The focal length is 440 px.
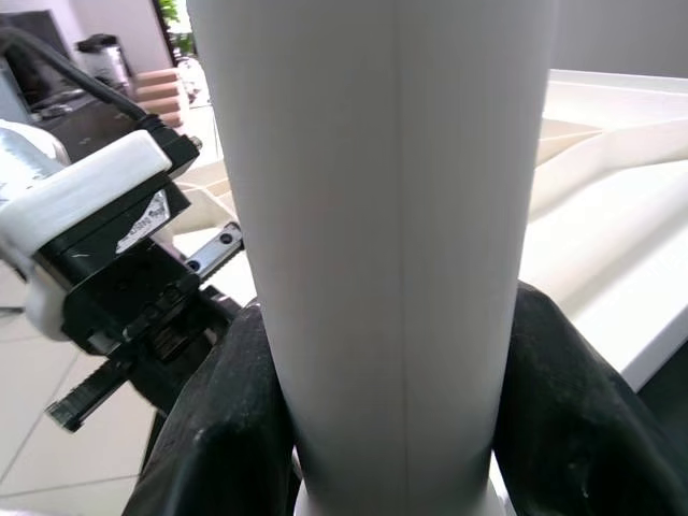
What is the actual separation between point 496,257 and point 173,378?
0.139 meters

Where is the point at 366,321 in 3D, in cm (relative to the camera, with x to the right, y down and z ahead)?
(0.3, 0.9, 5.3)

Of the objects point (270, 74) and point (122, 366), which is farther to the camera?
point (122, 366)

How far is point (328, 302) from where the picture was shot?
2.08 inches

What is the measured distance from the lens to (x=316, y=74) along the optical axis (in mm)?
48

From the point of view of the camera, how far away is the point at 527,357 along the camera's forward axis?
60 millimetres

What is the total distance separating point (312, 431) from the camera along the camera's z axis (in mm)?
63

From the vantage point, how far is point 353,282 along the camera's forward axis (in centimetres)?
5.2

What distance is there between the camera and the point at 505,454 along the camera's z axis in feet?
0.212

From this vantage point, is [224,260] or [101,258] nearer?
[101,258]

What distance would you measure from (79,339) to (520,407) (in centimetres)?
15.3

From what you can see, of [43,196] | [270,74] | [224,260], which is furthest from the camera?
[224,260]

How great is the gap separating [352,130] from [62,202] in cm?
10.4

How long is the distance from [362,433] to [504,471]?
0.95 inches

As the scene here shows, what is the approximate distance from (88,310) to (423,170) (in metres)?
0.138

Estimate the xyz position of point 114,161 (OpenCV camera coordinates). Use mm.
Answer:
(-68, -26, 127)

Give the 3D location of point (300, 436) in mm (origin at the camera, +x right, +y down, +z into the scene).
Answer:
(-7, 28, 66)

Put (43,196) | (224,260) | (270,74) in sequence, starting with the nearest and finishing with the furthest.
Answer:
(270,74) → (43,196) → (224,260)

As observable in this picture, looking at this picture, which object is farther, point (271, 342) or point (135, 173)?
point (135, 173)

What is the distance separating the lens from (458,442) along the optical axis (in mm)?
62

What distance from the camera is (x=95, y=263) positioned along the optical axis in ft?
0.395

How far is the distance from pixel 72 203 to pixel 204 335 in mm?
69

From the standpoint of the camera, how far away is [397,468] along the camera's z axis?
0.206ft
